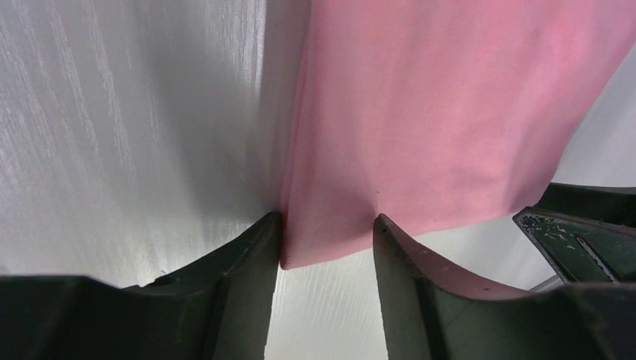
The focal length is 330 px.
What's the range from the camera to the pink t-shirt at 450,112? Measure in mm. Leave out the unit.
157
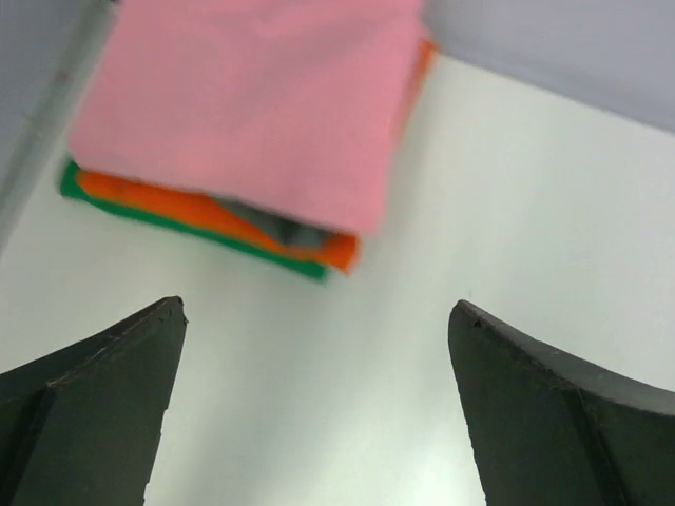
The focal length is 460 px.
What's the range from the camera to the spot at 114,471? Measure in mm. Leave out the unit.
97
